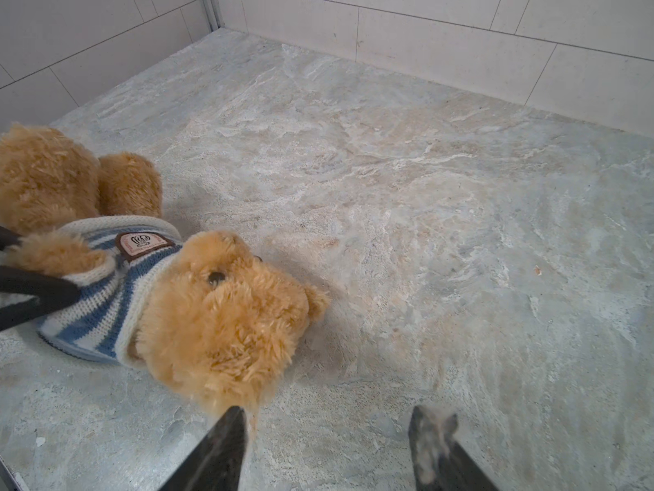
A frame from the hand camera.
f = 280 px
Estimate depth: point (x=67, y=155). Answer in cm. The camera is 22.4 cm from point (x=67, y=155).
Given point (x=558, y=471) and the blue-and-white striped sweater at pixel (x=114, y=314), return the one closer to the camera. The blue-and-white striped sweater at pixel (x=114, y=314).
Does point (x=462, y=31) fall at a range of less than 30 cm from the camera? no
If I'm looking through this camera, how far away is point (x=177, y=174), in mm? Estimated at 406 mm.
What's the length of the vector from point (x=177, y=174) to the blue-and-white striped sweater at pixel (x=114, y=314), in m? About 0.288 m.
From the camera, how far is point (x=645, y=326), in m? Roughly 0.263 m from the viewpoint.
